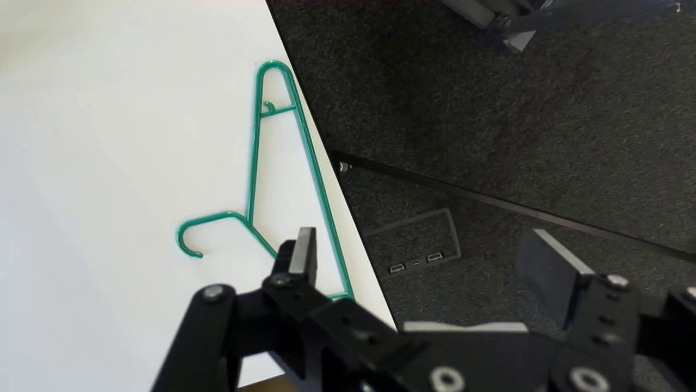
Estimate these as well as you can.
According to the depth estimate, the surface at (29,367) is 64 cm from the camera.
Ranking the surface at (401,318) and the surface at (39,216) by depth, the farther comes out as the surface at (401,318).
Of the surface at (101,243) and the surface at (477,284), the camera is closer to the surface at (101,243).
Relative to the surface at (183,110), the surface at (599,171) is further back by 81 cm.
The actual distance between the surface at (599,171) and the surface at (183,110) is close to 138 cm.
